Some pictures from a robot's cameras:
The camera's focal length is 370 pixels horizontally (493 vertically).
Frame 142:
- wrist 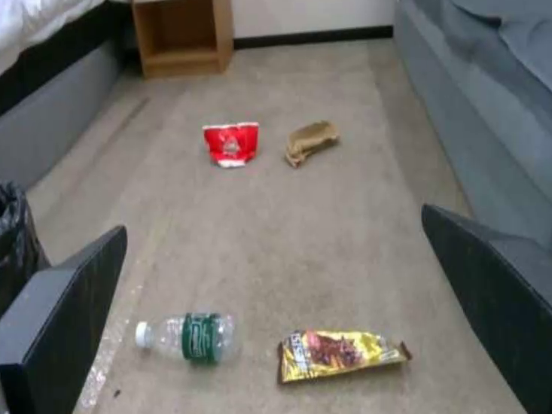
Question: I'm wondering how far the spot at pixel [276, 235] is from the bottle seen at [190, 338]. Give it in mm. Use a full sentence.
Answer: From the bottle seen at [190, 338] to the spot at pixel [276, 235] it is 313 mm.

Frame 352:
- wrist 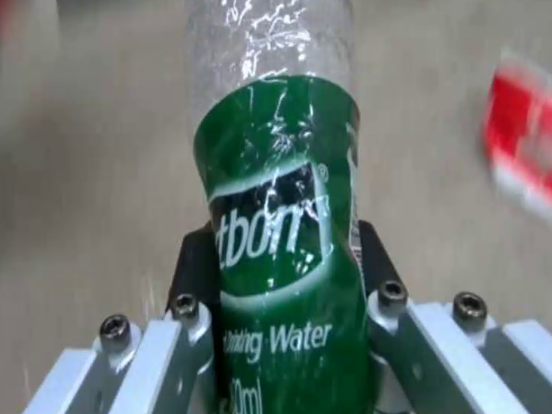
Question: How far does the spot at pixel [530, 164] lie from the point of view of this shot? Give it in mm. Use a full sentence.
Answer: From the viewpoint of this photo, the spot at pixel [530, 164] is 454 mm away.

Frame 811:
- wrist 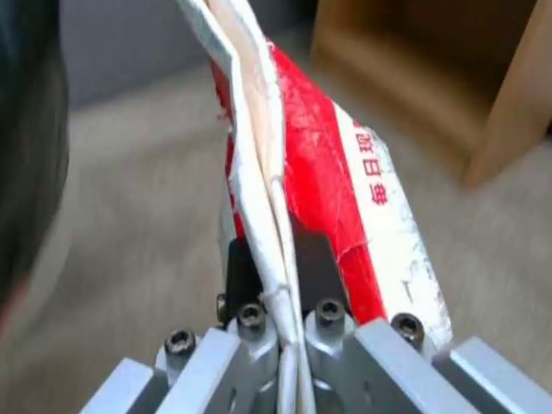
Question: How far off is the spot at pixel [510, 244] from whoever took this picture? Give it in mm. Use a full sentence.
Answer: The depth of the spot at pixel [510, 244] is 573 mm.

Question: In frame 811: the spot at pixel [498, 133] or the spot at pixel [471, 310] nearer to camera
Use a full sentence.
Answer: For the spot at pixel [498, 133] versus the spot at pixel [471, 310], closer to the camera is the spot at pixel [471, 310].

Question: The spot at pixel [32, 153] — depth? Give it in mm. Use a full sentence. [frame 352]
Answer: From the look of it, the spot at pixel [32, 153] is 425 mm from the camera.

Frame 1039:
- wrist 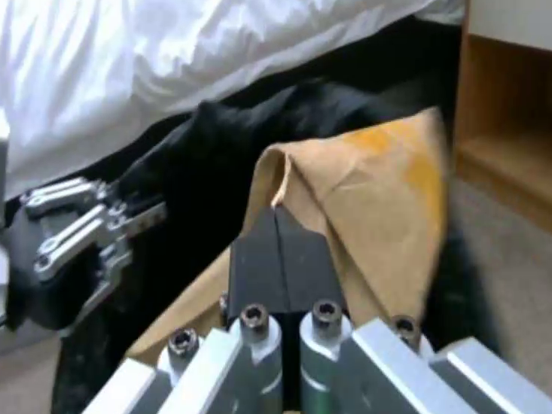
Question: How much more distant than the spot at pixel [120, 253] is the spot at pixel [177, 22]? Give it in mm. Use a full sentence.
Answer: Along the optical axis, the spot at pixel [177, 22] is offset behind the spot at pixel [120, 253] by 359 mm.

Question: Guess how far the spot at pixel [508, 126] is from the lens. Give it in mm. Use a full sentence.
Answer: The spot at pixel [508, 126] sits 959 mm from the camera.

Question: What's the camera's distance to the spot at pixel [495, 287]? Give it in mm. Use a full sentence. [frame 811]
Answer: The distance from the camera to the spot at pixel [495, 287] is 512 mm.

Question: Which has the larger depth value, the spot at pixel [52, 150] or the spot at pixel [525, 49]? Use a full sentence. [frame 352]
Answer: Of the two, the spot at pixel [52, 150] and the spot at pixel [525, 49], the farther is the spot at pixel [525, 49].

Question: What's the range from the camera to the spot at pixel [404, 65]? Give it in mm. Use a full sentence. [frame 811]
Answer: Looking through the camera, the spot at pixel [404, 65] is about 775 mm away.

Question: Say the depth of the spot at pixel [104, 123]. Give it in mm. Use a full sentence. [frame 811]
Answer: In camera coordinates, the spot at pixel [104, 123] has a depth of 594 mm.

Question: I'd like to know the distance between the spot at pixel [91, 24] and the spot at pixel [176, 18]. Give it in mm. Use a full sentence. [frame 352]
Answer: The Euclidean distance from the spot at pixel [91, 24] to the spot at pixel [176, 18] measures 144 mm.

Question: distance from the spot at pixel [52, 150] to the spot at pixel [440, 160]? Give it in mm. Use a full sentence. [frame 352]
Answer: The direct distance between the spot at pixel [52, 150] and the spot at pixel [440, 160] works out to 482 mm.

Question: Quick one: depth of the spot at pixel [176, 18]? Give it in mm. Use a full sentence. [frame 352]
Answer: From the lens, the spot at pixel [176, 18] is about 629 mm away.

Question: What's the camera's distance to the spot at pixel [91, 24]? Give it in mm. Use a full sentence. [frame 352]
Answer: Along the camera's viewing axis, the spot at pixel [91, 24] is 598 mm out.

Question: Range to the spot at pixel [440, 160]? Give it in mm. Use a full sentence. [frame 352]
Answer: The distance between the lens and the spot at pixel [440, 160] is 481 mm.

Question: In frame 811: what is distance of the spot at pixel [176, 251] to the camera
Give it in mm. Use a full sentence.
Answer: The distance between the camera and the spot at pixel [176, 251] comes out to 458 mm.

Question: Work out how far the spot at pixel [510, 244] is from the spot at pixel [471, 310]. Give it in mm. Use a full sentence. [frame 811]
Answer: A string stretched from the spot at pixel [510, 244] to the spot at pixel [471, 310] would measure 149 mm.

